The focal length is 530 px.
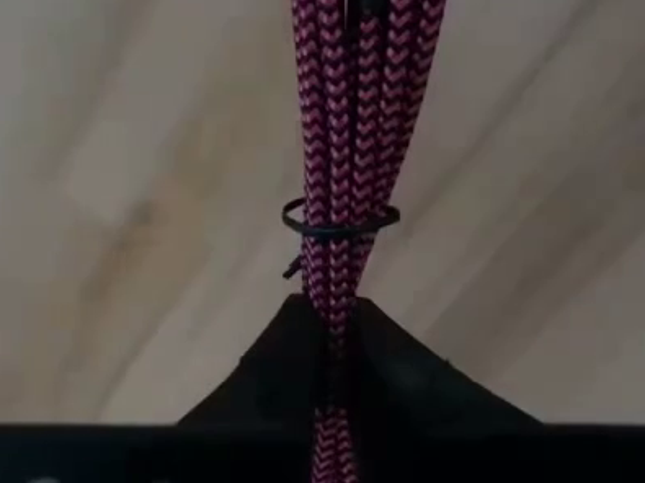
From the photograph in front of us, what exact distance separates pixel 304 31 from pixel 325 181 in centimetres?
2.4

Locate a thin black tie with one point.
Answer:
(340, 222)

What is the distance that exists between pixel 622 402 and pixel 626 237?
0.166 feet

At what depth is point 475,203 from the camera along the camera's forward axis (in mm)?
142

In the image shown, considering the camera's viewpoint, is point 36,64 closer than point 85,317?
Yes

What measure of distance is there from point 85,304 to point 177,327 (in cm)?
2.9

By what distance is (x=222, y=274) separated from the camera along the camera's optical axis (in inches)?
5.98

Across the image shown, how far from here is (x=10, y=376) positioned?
0.168m

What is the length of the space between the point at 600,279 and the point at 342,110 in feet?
0.327

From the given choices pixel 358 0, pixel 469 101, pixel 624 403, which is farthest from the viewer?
pixel 624 403

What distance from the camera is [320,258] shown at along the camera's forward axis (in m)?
0.093

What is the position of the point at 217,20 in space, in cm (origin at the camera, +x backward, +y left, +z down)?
(-13.0, 2.6, -5.5)

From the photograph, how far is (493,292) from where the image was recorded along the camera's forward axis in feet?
0.490

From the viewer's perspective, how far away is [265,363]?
0.246ft

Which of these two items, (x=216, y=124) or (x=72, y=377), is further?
(x=72, y=377)

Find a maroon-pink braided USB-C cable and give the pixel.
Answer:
(358,85)

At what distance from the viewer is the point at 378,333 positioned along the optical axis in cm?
8.7

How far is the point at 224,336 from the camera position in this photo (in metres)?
0.158

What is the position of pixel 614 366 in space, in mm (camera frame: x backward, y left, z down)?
(-155, -82, 35)
